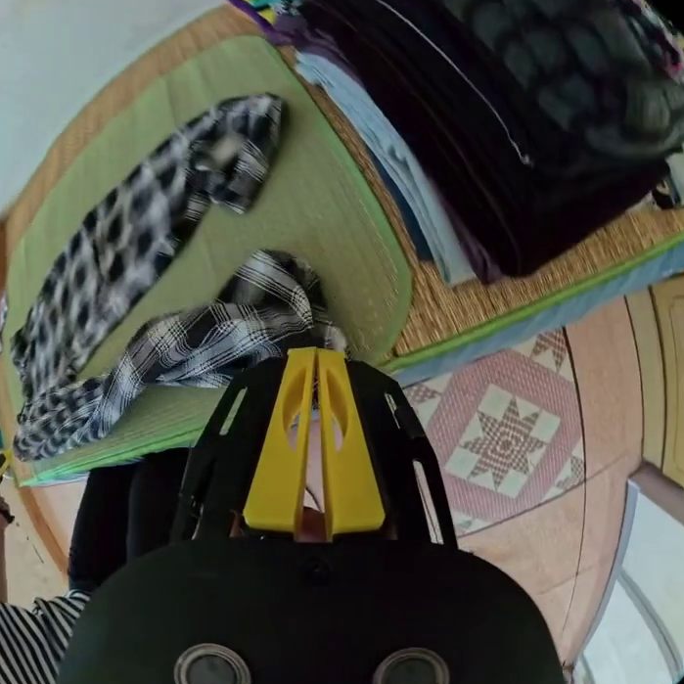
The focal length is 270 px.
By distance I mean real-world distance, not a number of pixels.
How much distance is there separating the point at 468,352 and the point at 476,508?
76.8 centimetres

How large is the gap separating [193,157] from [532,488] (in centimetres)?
116.8

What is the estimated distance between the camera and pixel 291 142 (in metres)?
0.273

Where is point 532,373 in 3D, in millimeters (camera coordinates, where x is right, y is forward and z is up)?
(555, 690, -81)

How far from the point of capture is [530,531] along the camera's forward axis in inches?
28.20

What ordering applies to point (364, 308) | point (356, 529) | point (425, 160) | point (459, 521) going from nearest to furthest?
point (356, 529) → point (425, 160) → point (364, 308) → point (459, 521)

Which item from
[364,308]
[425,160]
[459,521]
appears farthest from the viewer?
[459,521]

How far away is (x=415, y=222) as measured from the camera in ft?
0.774

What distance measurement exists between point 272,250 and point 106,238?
0.314 meters

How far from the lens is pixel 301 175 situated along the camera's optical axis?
0.890 ft

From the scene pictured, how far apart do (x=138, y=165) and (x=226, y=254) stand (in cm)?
26.6

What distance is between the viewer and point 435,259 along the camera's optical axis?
0.233 meters

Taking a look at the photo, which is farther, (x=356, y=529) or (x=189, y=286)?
(x=189, y=286)

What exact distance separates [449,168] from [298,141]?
7.53 inches

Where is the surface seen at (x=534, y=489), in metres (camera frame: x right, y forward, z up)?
(0.654, 0.706, -0.471)

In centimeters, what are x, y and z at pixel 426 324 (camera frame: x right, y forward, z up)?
(7.8, 25.0, 1.7)

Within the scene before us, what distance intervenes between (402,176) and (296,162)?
13.0cm

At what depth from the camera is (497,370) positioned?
705mm

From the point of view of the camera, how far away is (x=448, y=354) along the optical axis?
0.823ft

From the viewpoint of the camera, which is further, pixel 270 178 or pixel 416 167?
pixel 270 178

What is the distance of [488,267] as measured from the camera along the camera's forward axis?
7.86 inches

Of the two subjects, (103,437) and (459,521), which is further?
(459,521)

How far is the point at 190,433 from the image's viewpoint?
29.0cm
